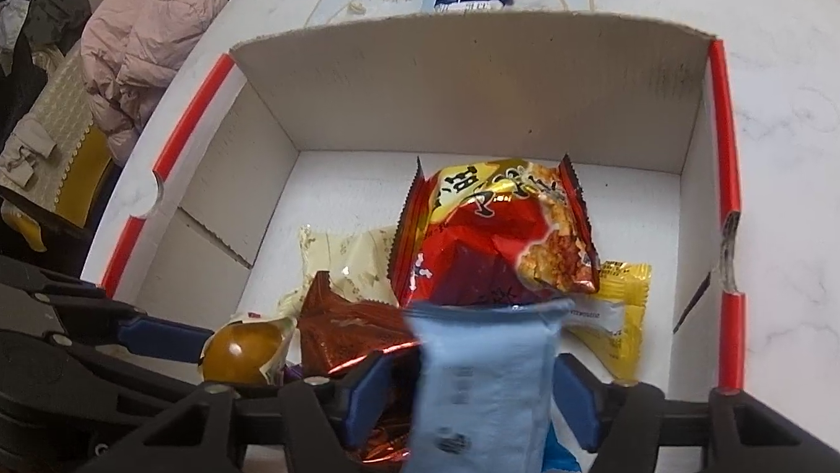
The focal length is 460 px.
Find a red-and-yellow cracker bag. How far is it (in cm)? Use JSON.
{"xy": [495, 229], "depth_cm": 19.4}
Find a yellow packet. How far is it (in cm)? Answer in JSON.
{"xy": [624, 310], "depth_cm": 19.4}
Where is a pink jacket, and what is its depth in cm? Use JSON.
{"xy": [167, 13], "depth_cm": 76.3}
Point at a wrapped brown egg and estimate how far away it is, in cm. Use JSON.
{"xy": [241, 347], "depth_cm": 18.0}
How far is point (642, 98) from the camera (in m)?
0.22
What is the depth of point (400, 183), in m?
0.30
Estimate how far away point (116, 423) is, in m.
0.08
